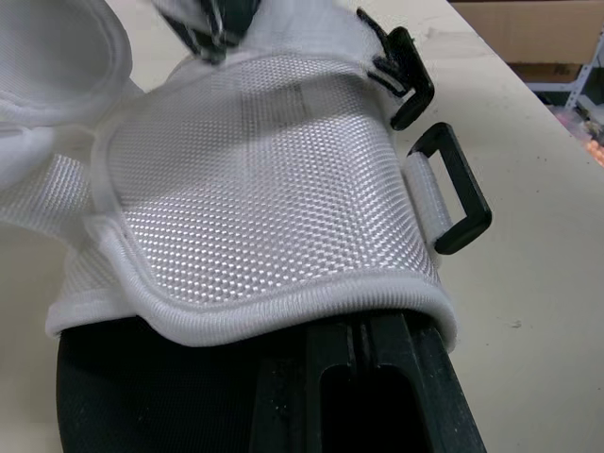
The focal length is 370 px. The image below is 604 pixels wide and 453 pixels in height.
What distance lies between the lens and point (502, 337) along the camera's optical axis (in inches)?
4.85

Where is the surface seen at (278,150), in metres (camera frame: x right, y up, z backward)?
(-0.007, 0.019, -0.095)

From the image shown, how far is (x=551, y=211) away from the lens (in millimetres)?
163

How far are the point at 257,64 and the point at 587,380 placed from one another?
0.139 metres

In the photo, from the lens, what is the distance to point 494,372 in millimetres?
115

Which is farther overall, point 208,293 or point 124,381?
point 124,381

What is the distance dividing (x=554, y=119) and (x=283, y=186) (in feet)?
0.684

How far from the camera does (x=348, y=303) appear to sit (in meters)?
0.066

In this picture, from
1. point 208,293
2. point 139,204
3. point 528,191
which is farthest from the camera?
point 528,191

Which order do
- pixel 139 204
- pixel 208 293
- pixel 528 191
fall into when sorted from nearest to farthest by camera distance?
pixel 208 293
pixel 139 204
pixel 528 191

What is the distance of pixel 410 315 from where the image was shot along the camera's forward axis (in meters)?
0.069

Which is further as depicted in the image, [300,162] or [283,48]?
[283,48]

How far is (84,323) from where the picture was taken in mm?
96

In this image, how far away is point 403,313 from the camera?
0.068 meters

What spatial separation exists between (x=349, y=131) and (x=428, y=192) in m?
0.028

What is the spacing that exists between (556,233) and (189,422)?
155 millimetres

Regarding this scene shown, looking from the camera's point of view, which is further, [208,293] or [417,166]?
[417,166]

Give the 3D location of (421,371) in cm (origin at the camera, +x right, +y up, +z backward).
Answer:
(1.9, -2.4, -6.0)

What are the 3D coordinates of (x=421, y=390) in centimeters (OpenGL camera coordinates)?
(1.8, -2.6, -5.7)

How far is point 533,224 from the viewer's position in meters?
0.158

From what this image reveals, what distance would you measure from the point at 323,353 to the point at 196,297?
2.9 cm

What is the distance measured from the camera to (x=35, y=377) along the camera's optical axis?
0.391ft

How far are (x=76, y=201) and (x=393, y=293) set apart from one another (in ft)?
0.303
